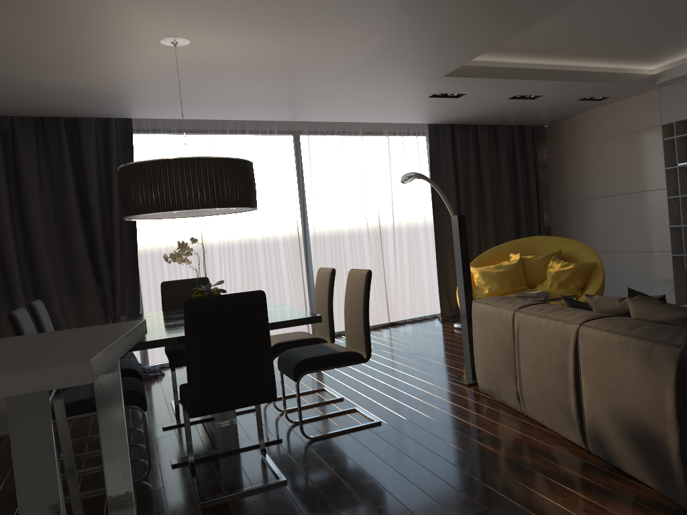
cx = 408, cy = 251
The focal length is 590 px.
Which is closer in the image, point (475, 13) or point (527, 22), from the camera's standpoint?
point (475, 13)

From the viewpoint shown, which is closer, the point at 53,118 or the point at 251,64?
the point at 251,64

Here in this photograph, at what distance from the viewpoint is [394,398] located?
166 inches

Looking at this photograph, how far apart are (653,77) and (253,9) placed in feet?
15.0

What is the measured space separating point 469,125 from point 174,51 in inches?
180

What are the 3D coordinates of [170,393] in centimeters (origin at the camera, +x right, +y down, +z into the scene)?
(-203, 120, 502)

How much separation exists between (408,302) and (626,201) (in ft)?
9.73

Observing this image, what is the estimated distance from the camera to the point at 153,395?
5.00m

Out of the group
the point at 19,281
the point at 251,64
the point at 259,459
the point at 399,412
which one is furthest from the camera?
the point at 19,281

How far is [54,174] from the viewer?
552cm

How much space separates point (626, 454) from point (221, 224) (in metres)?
5.12

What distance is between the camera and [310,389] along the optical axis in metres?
4.71

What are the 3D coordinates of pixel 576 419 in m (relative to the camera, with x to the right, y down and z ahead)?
(0.82, 0.82, 2.90)

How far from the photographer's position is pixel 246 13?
335cm

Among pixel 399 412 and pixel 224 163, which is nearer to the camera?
pixel 224 163

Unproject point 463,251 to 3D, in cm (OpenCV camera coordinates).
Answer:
(42, 0, 446)

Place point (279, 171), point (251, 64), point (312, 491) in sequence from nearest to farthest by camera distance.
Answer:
1. point (312, 491)
2. point (251, 64)
3. point (279, 171)

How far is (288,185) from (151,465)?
13.4 ft

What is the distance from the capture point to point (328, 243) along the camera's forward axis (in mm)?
7125

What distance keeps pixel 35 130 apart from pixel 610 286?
648 centimetres

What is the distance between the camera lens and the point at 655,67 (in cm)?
630

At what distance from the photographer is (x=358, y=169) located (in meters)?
7.34

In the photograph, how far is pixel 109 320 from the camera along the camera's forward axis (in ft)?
19.2
